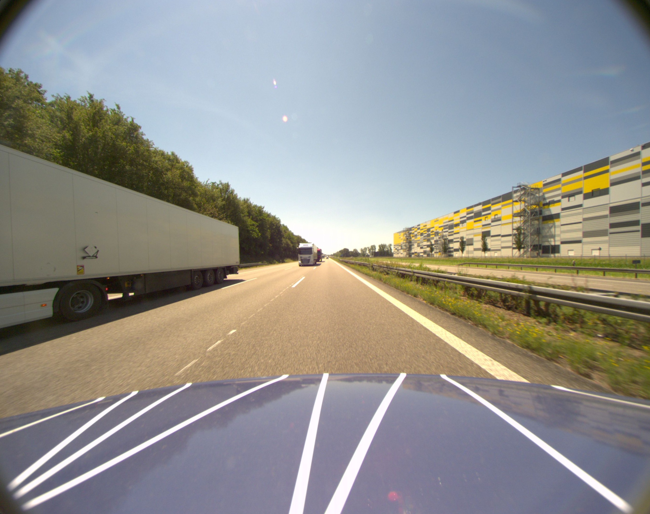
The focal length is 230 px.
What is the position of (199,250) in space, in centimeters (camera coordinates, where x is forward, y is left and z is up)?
(1191, 660, 47)

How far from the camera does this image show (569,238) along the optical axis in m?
73.0

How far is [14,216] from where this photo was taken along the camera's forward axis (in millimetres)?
4837

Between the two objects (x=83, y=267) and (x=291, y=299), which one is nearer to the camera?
(x=83, y=267)

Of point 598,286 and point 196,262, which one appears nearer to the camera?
point 196,262

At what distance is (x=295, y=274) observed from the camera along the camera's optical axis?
21258 mm

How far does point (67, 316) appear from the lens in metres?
5.87

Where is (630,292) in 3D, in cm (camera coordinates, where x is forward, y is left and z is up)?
(1038, -1385, -150)

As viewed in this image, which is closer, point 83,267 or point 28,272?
point 28,272

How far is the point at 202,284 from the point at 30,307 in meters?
7.16

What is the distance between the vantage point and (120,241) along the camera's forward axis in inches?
288

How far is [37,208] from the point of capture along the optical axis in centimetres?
521

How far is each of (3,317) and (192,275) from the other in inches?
262

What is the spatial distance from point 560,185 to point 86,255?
112152 millimetres

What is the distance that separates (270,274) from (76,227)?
15867 millimetres

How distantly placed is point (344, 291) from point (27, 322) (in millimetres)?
9249

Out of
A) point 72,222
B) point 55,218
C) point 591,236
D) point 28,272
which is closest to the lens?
point 28,272

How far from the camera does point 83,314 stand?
645 centimetres

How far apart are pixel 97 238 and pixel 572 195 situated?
108692 millimetres

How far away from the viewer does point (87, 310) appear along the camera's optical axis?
655 centimetres

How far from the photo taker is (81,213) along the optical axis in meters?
6.16

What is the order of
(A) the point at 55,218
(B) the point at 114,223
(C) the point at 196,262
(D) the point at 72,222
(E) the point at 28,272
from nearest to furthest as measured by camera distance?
1. (E) the point at 28,272
2. (A) the point at 55,218
3. (D) the point at 72,222
4. (B) the point at 114,223
5. (C) the point at 196,262

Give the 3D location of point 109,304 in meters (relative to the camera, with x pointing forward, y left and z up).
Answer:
(7.00, 6.65, -1.37)
